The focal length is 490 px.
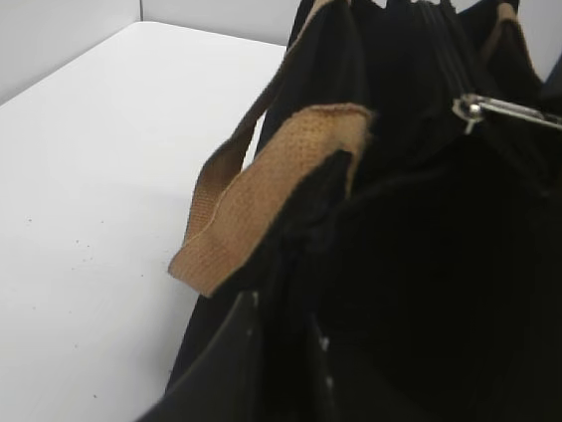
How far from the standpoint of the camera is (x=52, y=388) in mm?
202

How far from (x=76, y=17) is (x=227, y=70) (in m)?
0.16

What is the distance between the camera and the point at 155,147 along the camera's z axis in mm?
363

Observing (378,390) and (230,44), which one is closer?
(378,390)

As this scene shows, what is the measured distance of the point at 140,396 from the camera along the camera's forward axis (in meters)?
0.21

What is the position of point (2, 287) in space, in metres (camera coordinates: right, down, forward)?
(-0.135, 0.037, 0.237)

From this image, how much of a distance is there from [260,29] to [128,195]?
0.40 m

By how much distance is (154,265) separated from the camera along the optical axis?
10.48 inches

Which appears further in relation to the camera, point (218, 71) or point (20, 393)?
point (218, 71)

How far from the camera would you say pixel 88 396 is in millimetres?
202

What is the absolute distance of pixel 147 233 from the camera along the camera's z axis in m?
0.29

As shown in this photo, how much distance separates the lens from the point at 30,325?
0.22 meters

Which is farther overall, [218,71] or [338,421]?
[218,71]

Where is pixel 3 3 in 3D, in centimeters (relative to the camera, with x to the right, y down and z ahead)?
(-22.8, -17.1, 39.8)

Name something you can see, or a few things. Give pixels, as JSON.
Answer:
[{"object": "tan handle", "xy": [271, 180]}]

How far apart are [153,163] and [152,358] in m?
0.16

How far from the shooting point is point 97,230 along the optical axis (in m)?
0.28

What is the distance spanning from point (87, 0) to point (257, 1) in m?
0.21
